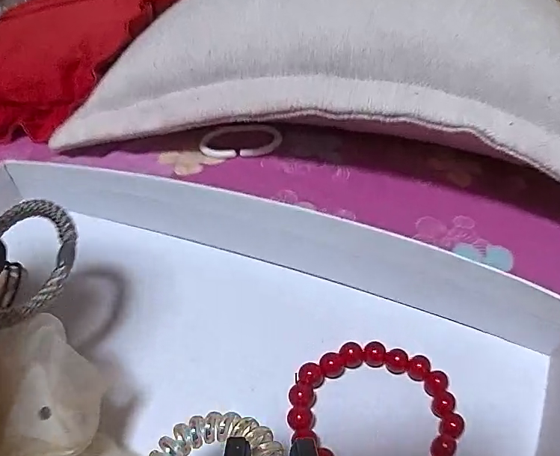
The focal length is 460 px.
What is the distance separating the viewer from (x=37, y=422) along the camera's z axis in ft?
0.396

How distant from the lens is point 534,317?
0.548 ft

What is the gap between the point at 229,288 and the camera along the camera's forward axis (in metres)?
0.212

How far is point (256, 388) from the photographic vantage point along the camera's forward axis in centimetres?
17.2

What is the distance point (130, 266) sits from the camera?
0.229m

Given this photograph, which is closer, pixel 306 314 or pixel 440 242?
pixel 306 314

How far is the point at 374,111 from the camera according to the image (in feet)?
0.772

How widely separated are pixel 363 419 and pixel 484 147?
0.158 meters

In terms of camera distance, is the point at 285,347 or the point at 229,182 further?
the point at 229,182

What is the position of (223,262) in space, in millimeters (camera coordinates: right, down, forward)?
(-27, 17, 225)

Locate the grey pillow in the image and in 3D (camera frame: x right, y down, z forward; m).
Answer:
(368,52), at (0.048, -0.099, 0.240)

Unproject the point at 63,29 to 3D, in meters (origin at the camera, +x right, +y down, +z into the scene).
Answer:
(-0.190, -0.193, 0.365)

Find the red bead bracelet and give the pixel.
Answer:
(435, 403)

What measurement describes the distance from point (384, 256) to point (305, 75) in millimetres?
120

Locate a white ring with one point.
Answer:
(241, 141)

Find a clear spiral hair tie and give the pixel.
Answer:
[181, 441]

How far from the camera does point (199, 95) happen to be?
0.277 meters

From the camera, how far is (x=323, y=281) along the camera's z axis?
21.1 cm

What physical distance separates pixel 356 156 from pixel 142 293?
157mm

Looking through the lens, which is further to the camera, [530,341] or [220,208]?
[220,208]

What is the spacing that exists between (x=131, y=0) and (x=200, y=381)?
352mm
